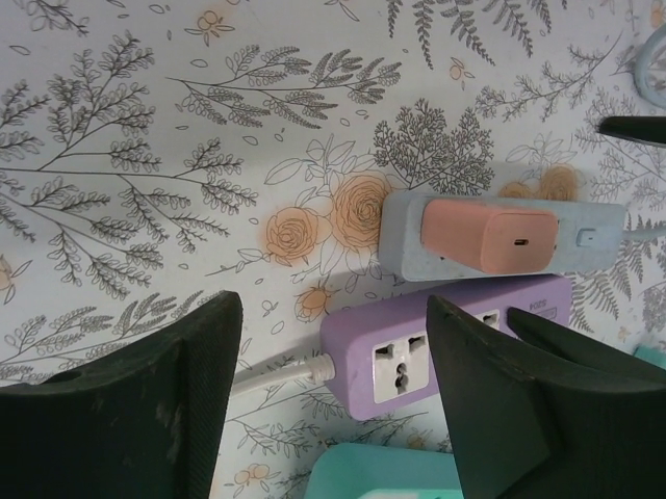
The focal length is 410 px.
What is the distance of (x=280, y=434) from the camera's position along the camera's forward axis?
0.225 meters

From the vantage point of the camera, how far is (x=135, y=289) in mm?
178

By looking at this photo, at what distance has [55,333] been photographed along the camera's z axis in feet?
0.553

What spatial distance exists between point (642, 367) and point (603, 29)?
0.225 metres

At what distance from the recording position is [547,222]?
6.83 inches

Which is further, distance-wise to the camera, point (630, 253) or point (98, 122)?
point (630, 253)

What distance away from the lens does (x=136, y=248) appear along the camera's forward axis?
0.174 m

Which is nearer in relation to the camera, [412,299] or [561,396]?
[561,396]

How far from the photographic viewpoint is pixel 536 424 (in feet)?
0.216

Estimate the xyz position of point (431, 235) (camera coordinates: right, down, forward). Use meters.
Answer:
(0.048, -0.007, 0.191)

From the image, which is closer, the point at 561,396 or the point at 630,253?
the point at 561,396

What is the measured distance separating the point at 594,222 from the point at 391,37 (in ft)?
0.556

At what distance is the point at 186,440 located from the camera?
9.6 centimetres

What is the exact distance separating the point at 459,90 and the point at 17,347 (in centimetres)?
24.4

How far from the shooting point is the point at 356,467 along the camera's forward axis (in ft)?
0.662

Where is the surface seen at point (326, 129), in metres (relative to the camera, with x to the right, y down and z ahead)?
(-0.001, -0.059, 0.197)

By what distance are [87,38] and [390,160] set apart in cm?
14.3
